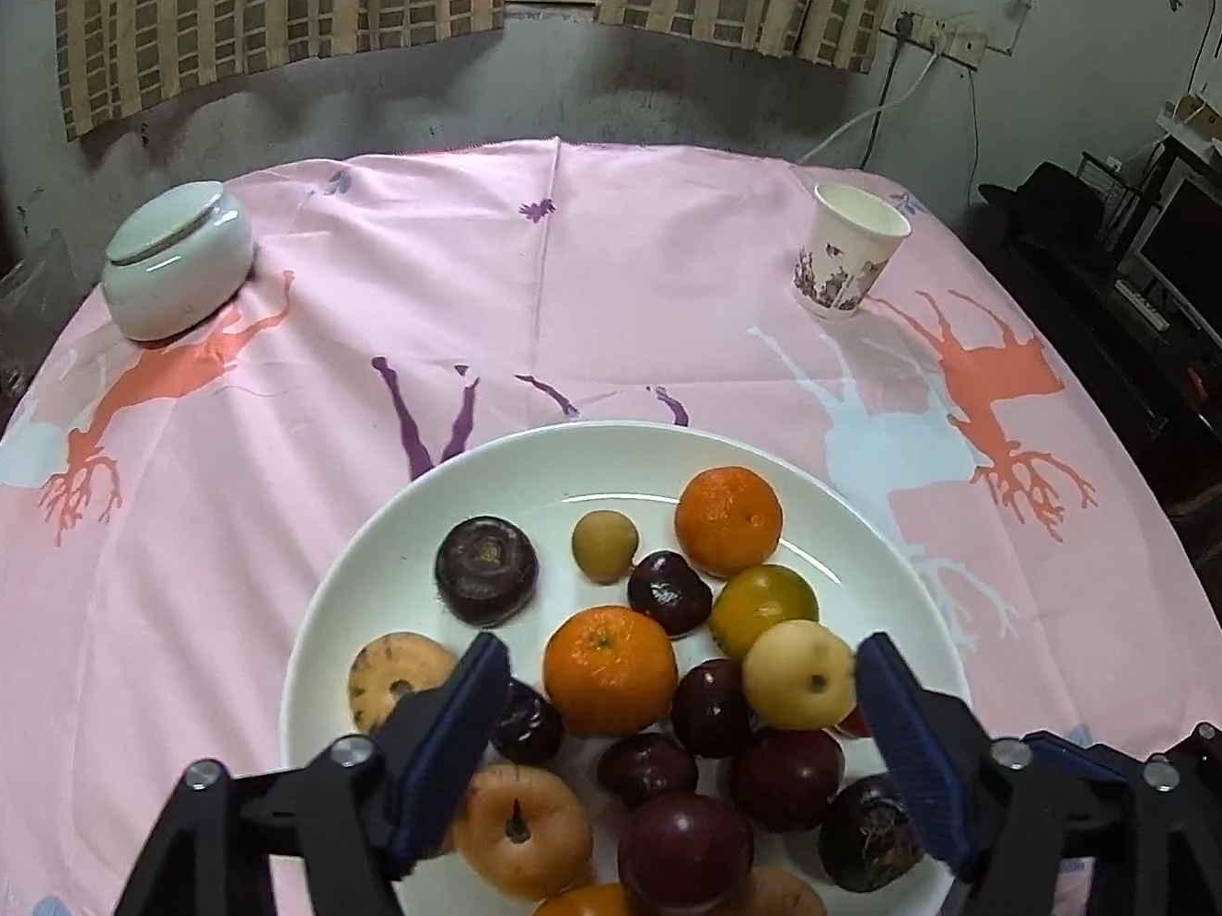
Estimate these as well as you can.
Given that the pale yellow fruit near (x=799, y=667) won't move, must the orange near (x=611, y=676) go left or right to reach it?
(A) right
(B) left
Answer:
A
Is the orange near (x=611, y=676) narrow enough for fingers limited to a 2 cm opening?
(A) Yes
(B) No
Answer:
B
